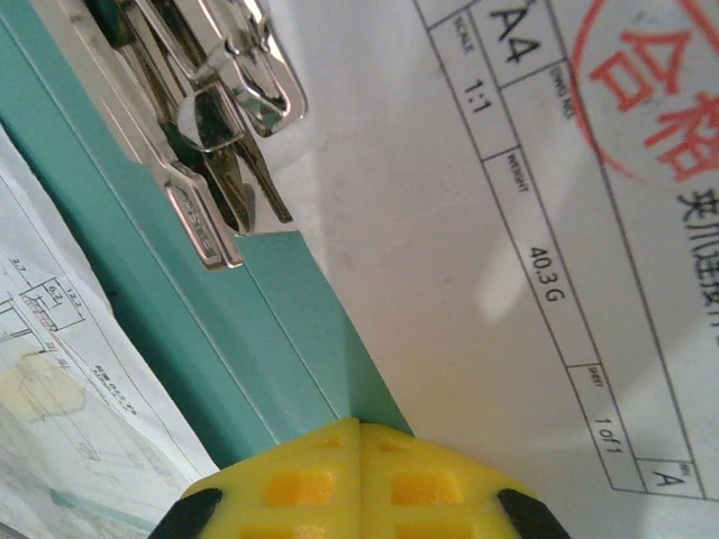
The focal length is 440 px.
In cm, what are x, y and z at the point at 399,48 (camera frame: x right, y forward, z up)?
(0.4, 4.8, 2.5)

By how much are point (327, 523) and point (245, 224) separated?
0.146ft

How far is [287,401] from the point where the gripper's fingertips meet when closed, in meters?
0.02

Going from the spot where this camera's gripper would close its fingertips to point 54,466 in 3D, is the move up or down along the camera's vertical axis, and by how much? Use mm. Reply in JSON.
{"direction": "down", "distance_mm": 63}

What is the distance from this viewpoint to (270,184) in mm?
65

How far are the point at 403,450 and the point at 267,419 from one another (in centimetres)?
3.9

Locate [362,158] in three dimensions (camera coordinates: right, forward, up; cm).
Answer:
(0.0, 5.6, 1.5)

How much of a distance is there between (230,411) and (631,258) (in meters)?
0.09

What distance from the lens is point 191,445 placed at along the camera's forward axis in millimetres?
119

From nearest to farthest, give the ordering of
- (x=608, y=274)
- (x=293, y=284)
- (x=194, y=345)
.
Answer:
(x=608, y=274) → (x=293, y=284) → (x=194, y=345)

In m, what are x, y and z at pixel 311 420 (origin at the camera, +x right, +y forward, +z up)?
(-0.010, 0.095, -0.032)

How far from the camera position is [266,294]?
0.265 ft

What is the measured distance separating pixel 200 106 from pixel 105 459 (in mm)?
167

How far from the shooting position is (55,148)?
8.9 cm

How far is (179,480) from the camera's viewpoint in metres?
0.14

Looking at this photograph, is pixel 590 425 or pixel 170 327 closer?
pixel 590 425

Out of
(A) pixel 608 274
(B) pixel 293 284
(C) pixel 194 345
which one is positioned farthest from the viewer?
(C) pixel 194 345

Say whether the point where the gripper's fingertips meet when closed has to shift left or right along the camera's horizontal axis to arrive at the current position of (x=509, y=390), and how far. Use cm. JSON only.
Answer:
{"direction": "right", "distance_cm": 2.1}

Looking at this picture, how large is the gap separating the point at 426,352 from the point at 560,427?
0.02 meters

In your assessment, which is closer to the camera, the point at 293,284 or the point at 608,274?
the point at 608,274

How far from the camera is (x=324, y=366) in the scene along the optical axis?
83mm

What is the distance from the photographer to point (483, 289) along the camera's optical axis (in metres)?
0.06

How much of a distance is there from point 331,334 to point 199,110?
41 millimetres

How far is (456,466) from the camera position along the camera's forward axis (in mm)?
71

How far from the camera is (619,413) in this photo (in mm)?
60

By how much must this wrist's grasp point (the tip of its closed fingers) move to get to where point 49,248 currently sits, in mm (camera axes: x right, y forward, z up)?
(-74, 11, 42)
